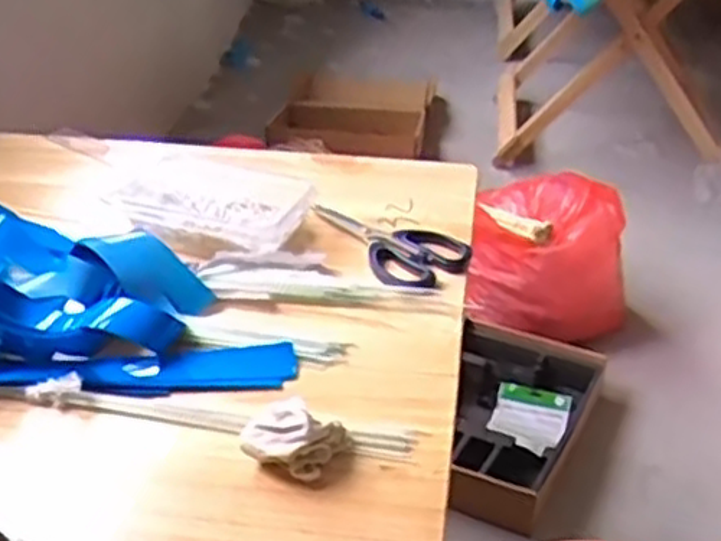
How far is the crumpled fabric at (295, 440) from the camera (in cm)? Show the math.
Opposite edges: (253, 416), (331, 461)
True span ≈ 6.7 cm
Apparent span = √((331 - 253)² + (461 - 416)²) = 90 px
Focal length ≈ 890 px
Distance from the camera = focal length × true span / apparent span = 890 × 6.7 / 90 = 66.3 cm
